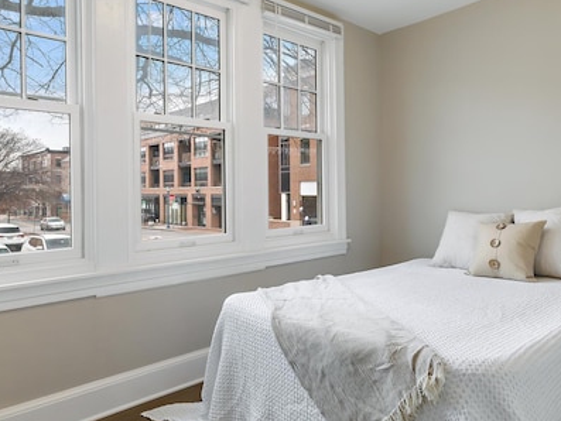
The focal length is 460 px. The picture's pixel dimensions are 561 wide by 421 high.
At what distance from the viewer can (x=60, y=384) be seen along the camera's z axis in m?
2.37

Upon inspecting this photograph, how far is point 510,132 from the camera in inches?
128

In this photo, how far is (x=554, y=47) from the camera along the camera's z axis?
3.01m

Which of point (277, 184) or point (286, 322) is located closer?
point (286, 322)

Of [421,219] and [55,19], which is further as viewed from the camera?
[421,219]

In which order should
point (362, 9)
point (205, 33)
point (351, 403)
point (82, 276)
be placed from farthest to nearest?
1. point (362, 9)
2. point (205, 33)
3. point (82, 276)
4. point (351, 403)

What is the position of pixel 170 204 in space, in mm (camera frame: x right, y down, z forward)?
(-671, -43, 2876)

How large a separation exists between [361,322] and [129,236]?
1.39m

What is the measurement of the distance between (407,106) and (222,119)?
5.58ft

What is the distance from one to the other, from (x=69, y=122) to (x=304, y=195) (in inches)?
71.4

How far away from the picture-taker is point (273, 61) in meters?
3.38

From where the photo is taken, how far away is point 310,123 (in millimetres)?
3684

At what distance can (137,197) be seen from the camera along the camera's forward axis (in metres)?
2.68

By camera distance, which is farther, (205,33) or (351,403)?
(205,33)

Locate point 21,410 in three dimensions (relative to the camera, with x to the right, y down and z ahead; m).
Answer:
(-1.19, 0.92, 2.23)

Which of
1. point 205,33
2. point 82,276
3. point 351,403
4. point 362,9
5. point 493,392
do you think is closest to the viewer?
point 493,392

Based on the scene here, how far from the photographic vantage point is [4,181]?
7.48 feet

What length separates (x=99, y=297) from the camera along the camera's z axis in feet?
8.19

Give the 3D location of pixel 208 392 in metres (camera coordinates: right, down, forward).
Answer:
(-0.35, 0.88, 2.31)

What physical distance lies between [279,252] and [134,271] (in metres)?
1.06

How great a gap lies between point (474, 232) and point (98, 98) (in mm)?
2469

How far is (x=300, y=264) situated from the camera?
11.4 feet

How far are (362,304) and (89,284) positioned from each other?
4.55 ft
